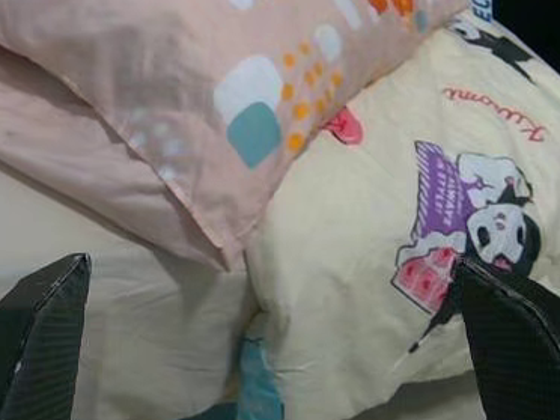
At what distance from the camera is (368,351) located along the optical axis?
1.943 feet

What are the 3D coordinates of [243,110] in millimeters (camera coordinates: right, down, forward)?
(-26, -78, 459)

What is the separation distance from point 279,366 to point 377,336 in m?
0.111

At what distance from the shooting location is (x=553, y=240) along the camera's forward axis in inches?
29.14

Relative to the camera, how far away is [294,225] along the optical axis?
51.5 cm

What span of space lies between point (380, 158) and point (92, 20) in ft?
1.014

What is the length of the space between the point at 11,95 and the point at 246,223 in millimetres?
242

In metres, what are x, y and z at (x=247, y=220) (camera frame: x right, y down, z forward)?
(-0.022, 0.008, 0.461)

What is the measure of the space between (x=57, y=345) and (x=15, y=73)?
1.620ft

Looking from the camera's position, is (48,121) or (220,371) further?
(220,371)

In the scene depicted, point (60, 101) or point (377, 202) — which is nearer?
point (60, 101)

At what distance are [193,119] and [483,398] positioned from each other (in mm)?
375

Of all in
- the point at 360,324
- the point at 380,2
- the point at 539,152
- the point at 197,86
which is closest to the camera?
the point at 197,86

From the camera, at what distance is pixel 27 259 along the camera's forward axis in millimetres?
429

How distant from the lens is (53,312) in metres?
0.090

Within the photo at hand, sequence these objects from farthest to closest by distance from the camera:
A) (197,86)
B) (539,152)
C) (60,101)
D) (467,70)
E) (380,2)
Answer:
(467,70) > (539,152) > (380,2) > (60,101) > (197,86)

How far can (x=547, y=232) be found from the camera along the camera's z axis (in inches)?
28.69

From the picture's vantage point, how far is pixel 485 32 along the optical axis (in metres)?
0.948

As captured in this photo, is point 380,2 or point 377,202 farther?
point 380,2

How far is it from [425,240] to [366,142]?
0.114 meters

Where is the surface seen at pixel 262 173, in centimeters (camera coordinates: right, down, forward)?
(-1.1, -2.9, 46.6)

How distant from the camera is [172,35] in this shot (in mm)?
463

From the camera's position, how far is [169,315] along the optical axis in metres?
0.499
